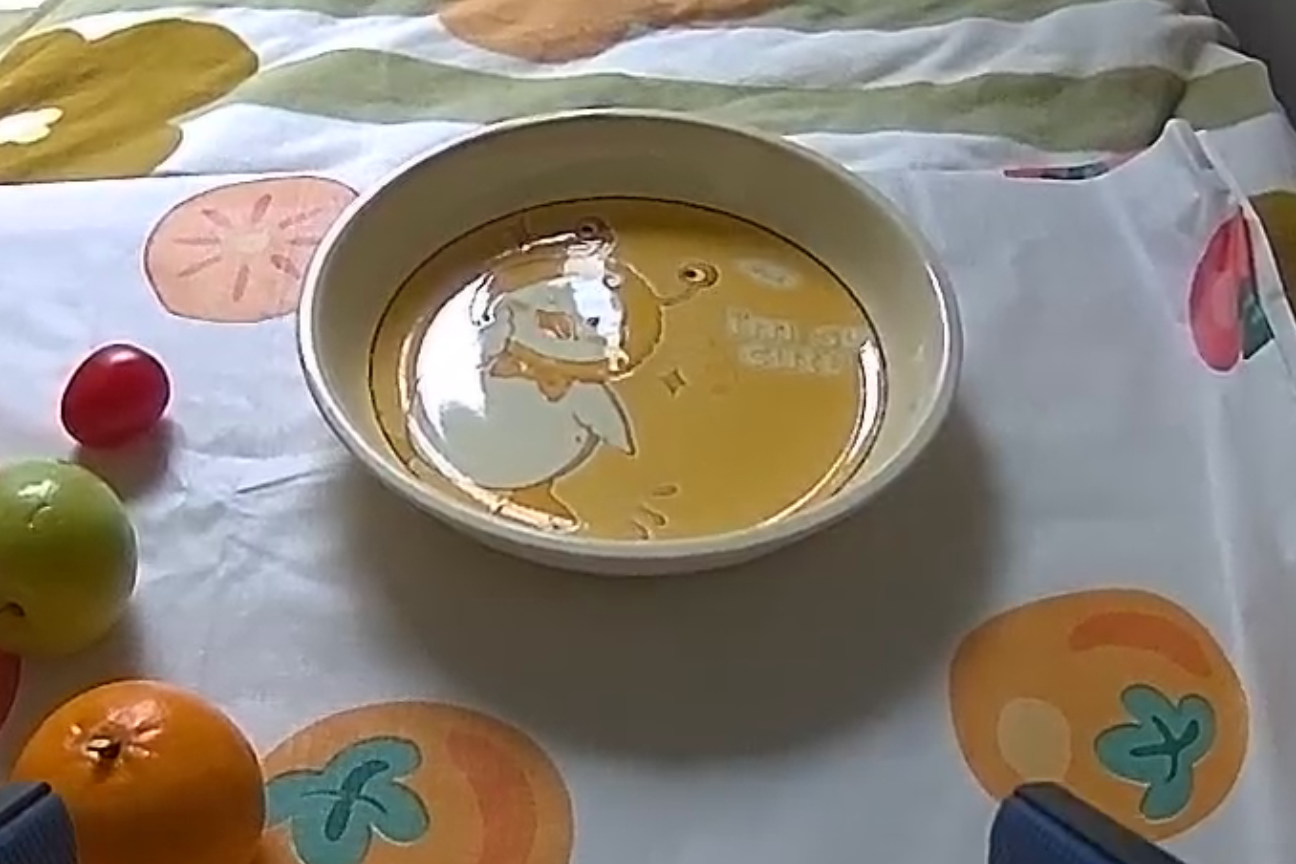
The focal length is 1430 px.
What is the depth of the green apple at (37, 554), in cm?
37.8
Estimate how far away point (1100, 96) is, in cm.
84.3
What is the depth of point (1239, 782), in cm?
34.5
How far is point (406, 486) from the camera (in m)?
0.38
